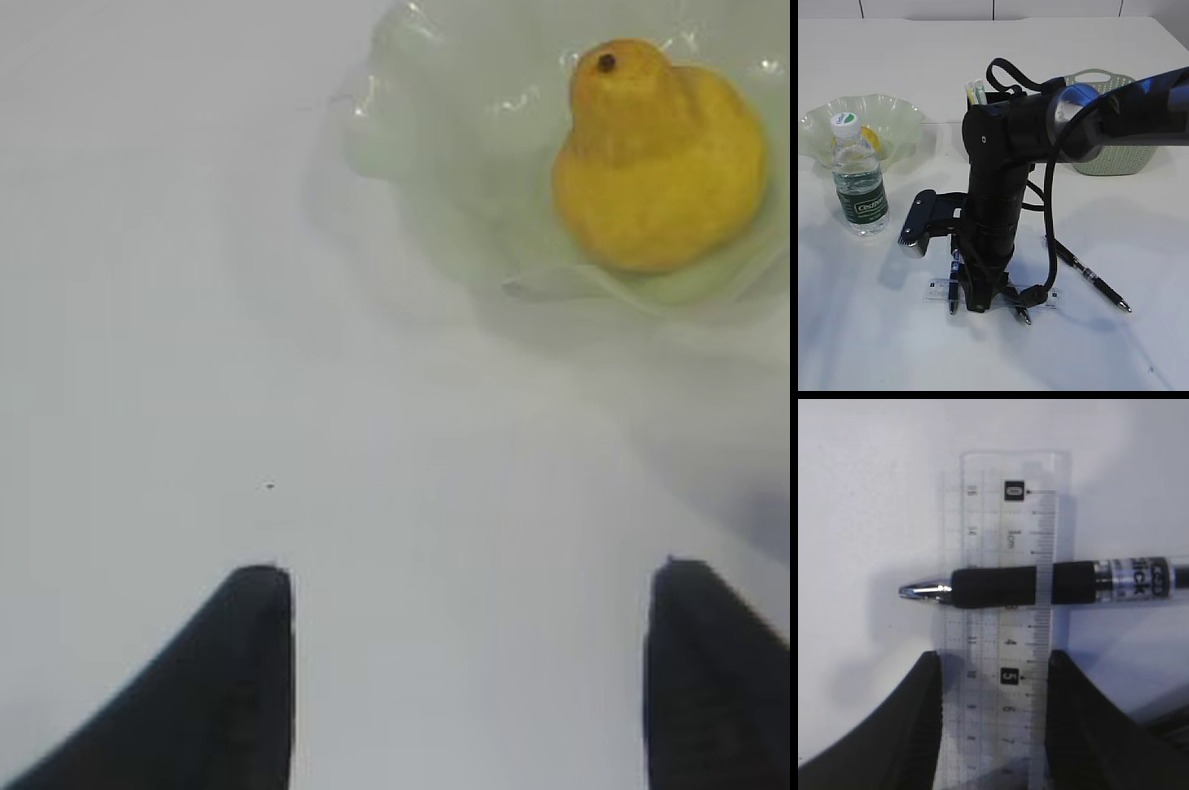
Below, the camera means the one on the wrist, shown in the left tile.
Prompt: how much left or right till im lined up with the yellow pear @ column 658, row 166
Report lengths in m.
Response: Probably 0.065 m to the right.

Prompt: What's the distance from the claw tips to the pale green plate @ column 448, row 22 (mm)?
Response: About 379 mm from the pale green plate @ column 448, row 22.

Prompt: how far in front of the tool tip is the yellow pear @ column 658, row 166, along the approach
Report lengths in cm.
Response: Around 27.7 cm to go.

